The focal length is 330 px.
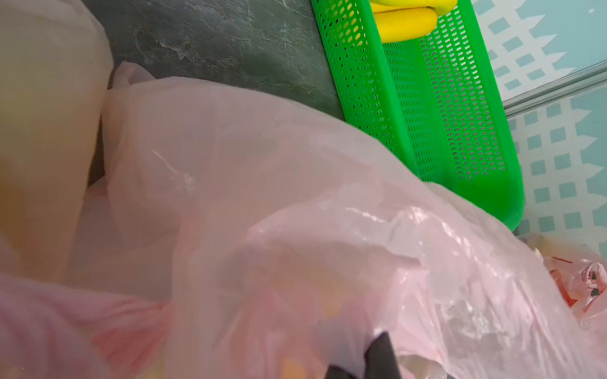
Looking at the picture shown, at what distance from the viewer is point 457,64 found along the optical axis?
1.478 feet

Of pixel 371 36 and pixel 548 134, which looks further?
pixel 548 134

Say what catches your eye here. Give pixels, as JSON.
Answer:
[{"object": "pink plastic bag", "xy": [292, 193]}]

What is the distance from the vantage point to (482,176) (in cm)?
45.0

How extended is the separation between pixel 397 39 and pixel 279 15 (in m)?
0.139

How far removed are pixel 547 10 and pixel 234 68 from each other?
0.550 metres

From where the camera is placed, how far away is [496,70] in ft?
2.099

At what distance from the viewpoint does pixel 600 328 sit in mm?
380

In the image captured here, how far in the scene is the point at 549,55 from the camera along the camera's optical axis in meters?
0.577

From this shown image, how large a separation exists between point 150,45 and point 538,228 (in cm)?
74.5

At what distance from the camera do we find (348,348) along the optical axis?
0.268ft

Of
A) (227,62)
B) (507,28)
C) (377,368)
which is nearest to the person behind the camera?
(377,368)

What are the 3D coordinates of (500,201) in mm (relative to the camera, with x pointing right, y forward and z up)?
(279, 423, -16)

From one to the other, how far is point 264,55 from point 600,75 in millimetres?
705

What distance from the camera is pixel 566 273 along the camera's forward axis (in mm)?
405

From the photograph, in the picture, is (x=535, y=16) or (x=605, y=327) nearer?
(x=605, y=327)

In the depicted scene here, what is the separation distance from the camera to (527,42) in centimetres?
55.7

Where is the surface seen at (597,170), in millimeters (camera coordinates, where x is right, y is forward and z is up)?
(592, 564, 35)
